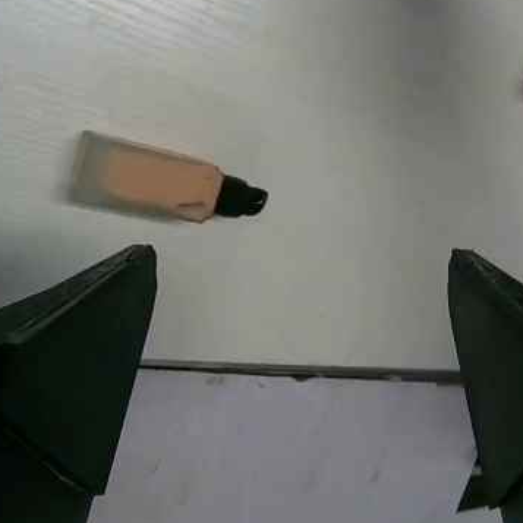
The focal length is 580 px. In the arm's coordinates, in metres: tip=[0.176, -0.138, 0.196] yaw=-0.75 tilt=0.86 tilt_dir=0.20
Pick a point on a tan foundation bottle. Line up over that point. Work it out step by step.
Tan foundation bottle: at (120, 175)
Going straight down, the gripper lands at: (129, 168)
Error right in the picture ≈ -0.004 m
Error up in the picture ≈ -0.003 m
Picture right, in the arm's axes = (cos(yaw), sin(yaw)) = (cos(-0.75), sin(-0.75)) = (0.732, -0.682)
Picture up, in the arm's axes = (-sin(yaw), cos(yaw)) = (0.682, 0.732)
Move = error right × picture right + error up × picture up = -0.004 × (0.732, -0.682) + (-0.003) × (0.682, 0.732) = (-0.005, 0.001) m
Target = tip + move = (0.176, -0.138) + (-0.005, 0.001) = (0.171, -0.137) m
Length of the move = √((-0.005)² + 0.001²) = 0.005 m
Lined up already (within 0.02 m)? 0.005 < 0.02, so yes
